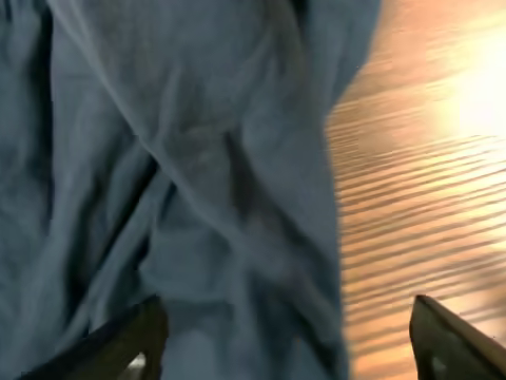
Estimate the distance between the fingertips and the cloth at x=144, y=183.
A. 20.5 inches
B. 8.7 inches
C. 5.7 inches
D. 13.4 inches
C
